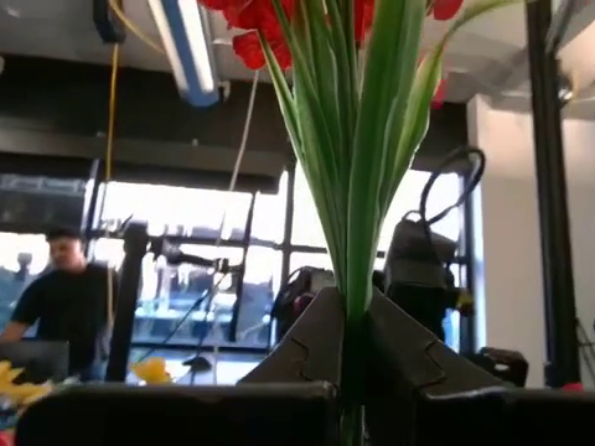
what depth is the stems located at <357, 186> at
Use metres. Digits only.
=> 0.090
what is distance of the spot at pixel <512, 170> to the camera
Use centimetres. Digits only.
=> 296.1
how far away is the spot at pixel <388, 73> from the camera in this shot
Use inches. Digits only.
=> 3.5
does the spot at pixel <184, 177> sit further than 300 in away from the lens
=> No.
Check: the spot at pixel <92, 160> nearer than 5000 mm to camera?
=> Yes.
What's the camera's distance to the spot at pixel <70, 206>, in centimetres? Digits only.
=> 317.5
